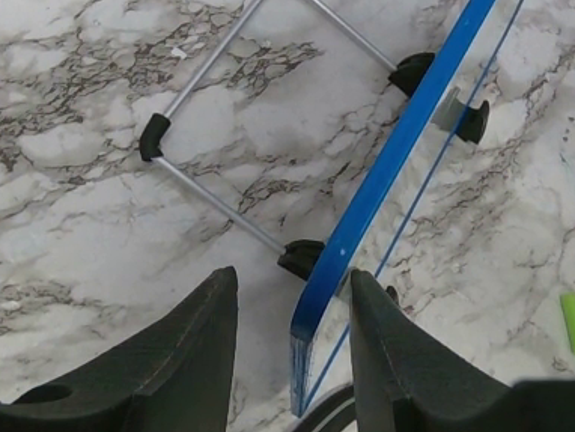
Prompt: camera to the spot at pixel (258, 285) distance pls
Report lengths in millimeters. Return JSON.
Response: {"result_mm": 329}

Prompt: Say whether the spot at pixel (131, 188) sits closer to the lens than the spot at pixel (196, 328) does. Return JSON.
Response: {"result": false}

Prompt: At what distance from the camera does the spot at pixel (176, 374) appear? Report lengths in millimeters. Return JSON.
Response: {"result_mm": 89}

